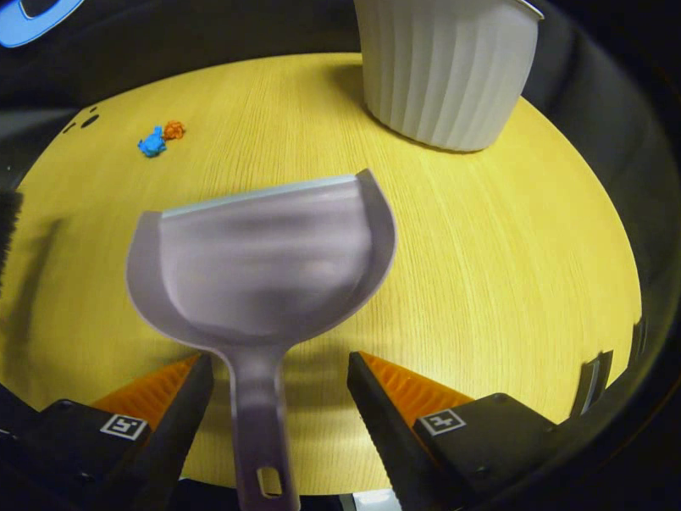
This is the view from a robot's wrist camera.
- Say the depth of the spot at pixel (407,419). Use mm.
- 84 mm from the camera.
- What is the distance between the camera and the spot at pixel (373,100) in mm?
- Roughly 260 mm from the viewpoint.
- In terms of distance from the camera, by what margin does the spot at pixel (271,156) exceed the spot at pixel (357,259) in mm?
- by 56 mm
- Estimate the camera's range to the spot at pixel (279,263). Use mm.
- Close to 197 mm.
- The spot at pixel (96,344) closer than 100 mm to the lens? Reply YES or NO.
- NO
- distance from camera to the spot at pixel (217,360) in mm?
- The depth is 164 mm.
